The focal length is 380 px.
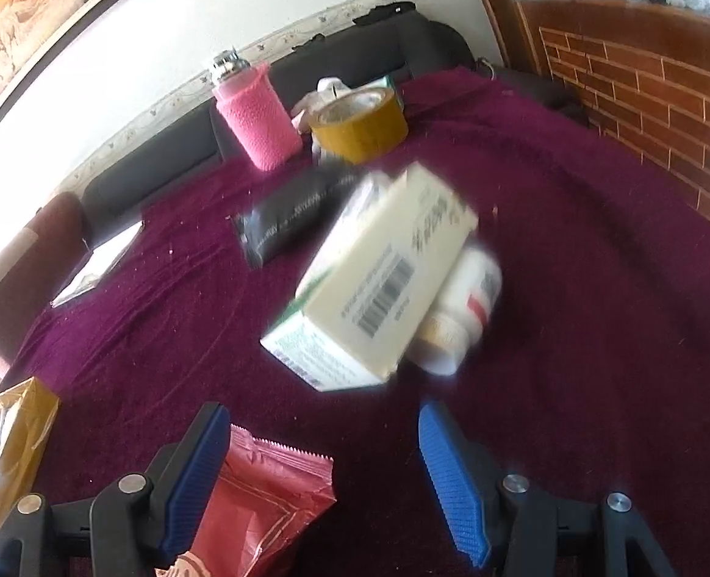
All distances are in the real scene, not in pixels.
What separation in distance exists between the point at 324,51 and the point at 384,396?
4.789ft

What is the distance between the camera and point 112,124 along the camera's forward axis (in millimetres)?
1420

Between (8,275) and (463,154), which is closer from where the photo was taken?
(463,154)

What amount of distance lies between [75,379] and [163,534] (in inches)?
14.77

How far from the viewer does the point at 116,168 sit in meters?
1.409

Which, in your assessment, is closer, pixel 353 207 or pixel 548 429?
pixel 548 429

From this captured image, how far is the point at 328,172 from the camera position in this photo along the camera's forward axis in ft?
1.042

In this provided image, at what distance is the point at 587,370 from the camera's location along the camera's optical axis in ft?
0.451

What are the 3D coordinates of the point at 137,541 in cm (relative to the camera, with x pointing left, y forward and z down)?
(3.9, 4.9, 4.6)

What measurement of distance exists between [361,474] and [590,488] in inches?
3.78

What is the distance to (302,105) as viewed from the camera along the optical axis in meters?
0.489

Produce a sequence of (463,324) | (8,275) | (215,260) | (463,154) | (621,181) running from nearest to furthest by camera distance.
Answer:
(463,324) < (621,181) < (463,154) < (215,260) < (8,275)

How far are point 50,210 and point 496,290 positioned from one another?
2.009 meters

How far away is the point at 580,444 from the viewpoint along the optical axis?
0.117 metres

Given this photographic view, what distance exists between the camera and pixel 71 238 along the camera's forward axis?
142.9 centimetres

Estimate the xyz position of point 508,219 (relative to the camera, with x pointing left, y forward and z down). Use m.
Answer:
(-0.100, 0.229, -0.046)

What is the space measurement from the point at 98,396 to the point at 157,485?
284 mm

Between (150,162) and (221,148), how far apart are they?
344 mm

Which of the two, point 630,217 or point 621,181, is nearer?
point 630,217

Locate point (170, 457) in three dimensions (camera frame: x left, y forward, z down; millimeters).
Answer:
(44, 77, 41)

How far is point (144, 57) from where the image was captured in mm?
1255

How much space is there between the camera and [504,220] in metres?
0.230

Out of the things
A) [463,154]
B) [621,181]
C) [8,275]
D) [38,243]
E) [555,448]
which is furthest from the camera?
[38,243]
